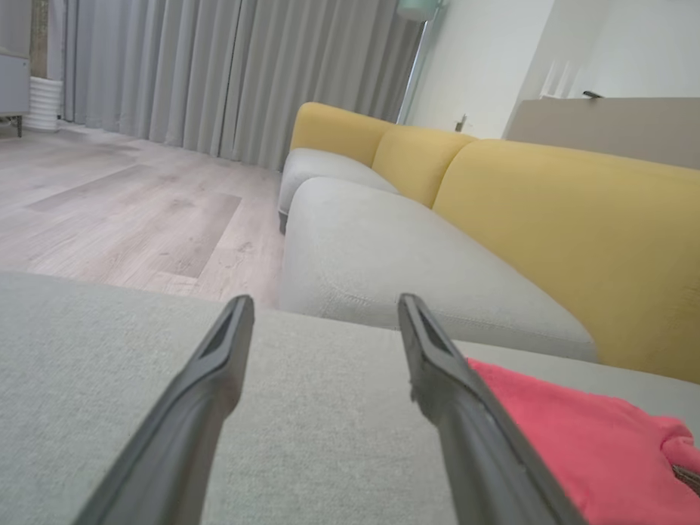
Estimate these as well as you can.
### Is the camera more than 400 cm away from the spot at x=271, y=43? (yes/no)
No

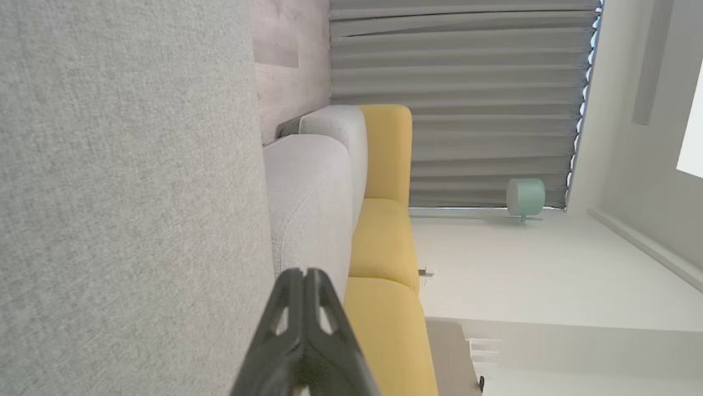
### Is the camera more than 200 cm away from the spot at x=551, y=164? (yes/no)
Yes

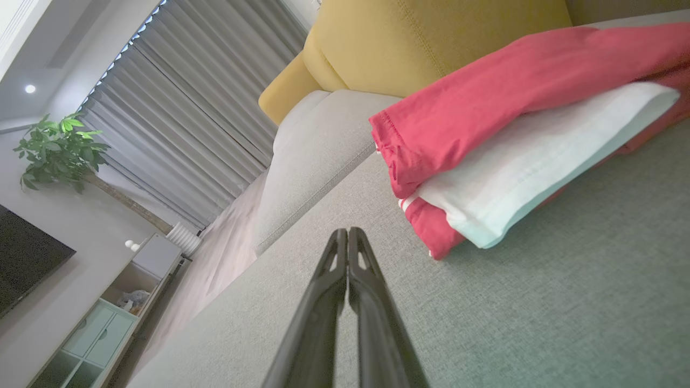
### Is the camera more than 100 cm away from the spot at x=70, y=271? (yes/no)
Yes

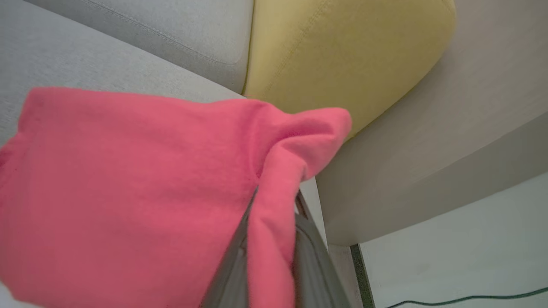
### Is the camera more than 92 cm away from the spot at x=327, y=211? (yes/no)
No

